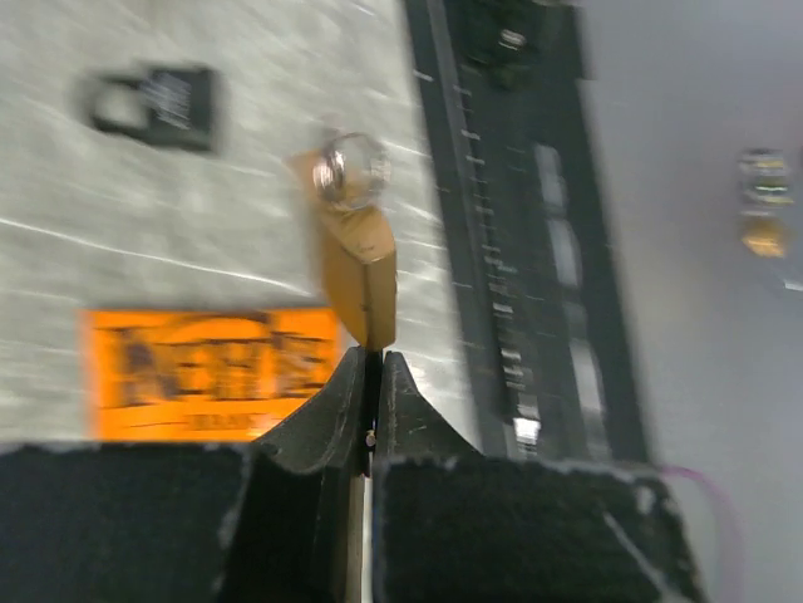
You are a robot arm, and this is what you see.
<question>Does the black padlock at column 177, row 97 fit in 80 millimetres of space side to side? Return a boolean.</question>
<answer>true</answer>
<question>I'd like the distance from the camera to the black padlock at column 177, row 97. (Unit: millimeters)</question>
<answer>320 millimetres</answer>
